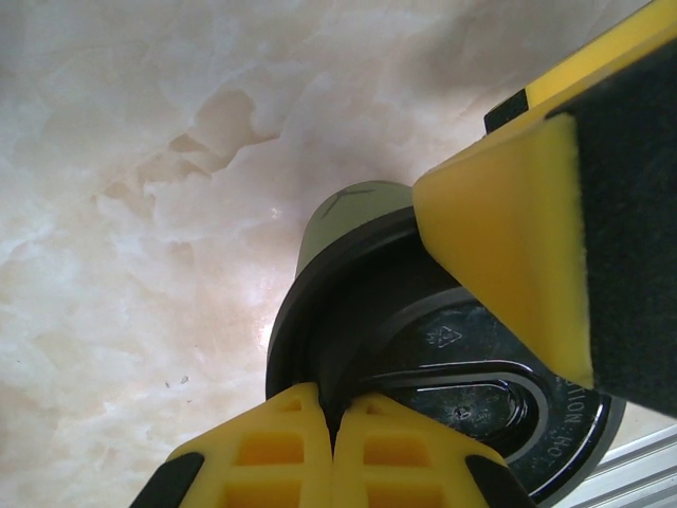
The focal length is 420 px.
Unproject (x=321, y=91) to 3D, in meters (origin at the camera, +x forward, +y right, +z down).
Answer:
(0.175, -0.004, -0.070)

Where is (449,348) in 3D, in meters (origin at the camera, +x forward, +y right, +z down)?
(0.086, 0.024, 0.019)

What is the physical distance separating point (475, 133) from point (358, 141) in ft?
0.176

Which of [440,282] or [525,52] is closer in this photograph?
[440,282]

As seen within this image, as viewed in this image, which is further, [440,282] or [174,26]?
[174,26]

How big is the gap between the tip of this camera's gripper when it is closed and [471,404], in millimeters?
32

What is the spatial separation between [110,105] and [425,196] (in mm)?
151

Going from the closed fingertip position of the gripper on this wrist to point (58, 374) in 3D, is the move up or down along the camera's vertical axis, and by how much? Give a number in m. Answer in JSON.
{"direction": "down", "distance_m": 0.025}

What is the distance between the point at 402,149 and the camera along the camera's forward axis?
18.7cm

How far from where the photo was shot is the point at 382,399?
83 millimetres

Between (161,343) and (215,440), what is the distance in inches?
6.18

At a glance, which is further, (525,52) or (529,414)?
(525,52)

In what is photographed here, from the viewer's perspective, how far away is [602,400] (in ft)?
0.316

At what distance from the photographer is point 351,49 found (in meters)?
0.170

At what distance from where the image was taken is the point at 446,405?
0.315 feet

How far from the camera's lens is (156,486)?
5.7 cm

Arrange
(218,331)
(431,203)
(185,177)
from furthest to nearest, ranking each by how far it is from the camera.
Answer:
(218,331) → (185,177) → (431,203)

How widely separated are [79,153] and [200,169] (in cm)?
5.0

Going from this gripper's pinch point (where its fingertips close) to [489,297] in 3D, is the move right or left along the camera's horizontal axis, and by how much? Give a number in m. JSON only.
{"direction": "right", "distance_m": 0.024}

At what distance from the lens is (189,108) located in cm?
17.2

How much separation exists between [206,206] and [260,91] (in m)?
0.055

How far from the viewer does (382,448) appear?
0.237ft

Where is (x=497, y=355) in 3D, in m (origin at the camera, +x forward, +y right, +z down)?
(0.088, 0.035, 0.021)

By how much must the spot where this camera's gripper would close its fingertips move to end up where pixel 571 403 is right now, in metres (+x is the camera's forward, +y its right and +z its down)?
(0.004, 0.056, 0.000)

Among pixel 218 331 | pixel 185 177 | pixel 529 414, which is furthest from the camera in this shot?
pixel 218 331

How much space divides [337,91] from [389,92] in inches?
0.88

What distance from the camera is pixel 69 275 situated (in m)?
0.192
